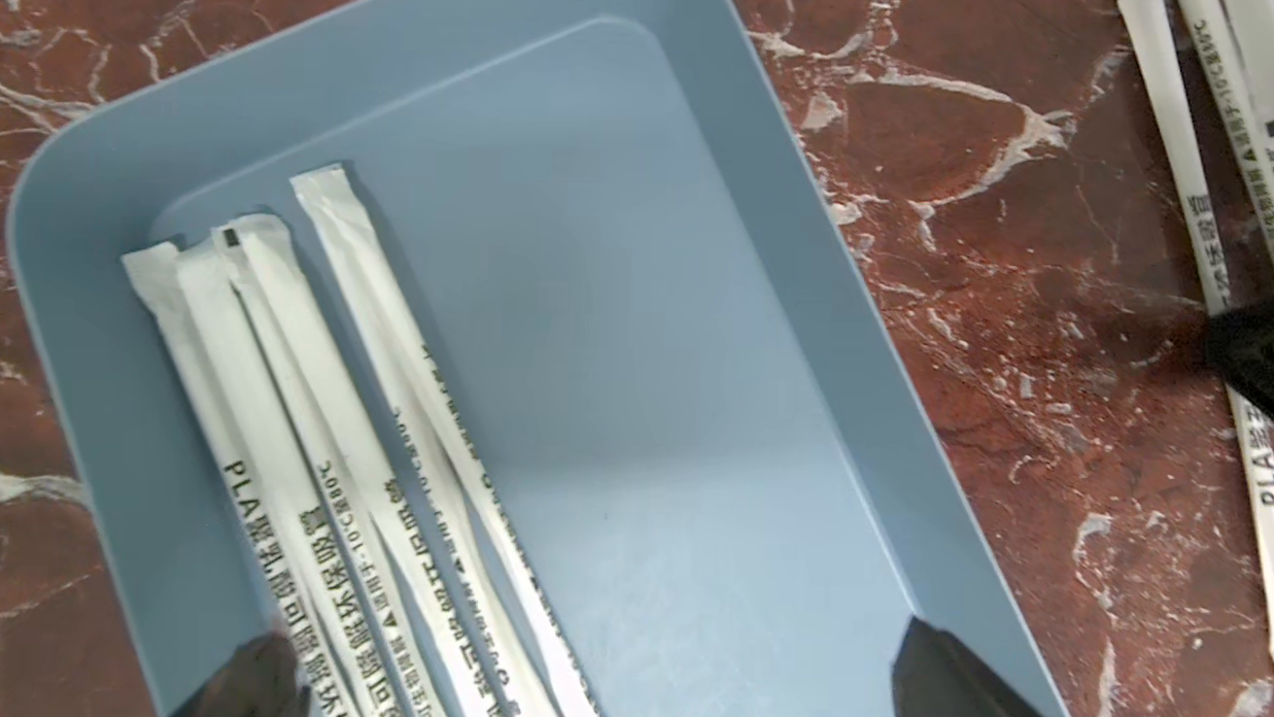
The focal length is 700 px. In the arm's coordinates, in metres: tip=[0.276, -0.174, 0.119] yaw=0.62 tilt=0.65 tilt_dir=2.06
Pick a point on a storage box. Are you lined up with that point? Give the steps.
Storage box: at (690, 352)
Spot straight below the gripper: (565, 529)
Offset right in the image ~ 0.037 m
Offset up in the image ~ 0.046 m
Image right, in the arm's axes = (cos(yaw), sin(yaw)) = (cos(0.62), sin(0.62)) = (0.814, 0.581)
Image up, in the arm's axes = (-sin(yaw), cos(yaw)) = (-0.581, 0.814)
Move = offset right * image right + offset up * image up = 0.037 * (0.814, 0.581) + 0.046 * (-0.581, 0.814) = (0.003, 0.059) m
New position = tip + move = (0.276, -0.174) + (0.003, 0.059) = (0.279, -0.115) m
Length of the move = sqrt(0.003**2 + 0.059**2) = 0.059 m
Lined up (within 0.02 m)? 0.059 >= 0.02, so no
